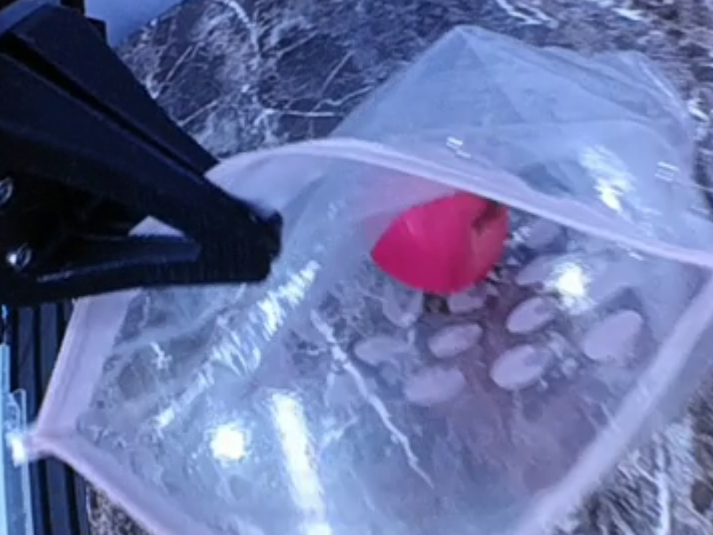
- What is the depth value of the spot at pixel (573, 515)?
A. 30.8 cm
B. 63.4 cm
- A
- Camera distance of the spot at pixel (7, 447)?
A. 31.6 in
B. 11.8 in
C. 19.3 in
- C
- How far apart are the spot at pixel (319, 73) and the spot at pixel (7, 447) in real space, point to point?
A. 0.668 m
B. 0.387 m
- B
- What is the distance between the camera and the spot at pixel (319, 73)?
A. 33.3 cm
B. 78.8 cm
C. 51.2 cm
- C
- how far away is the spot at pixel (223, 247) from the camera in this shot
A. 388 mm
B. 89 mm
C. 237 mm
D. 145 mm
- D
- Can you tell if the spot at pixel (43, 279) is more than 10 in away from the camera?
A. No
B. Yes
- A
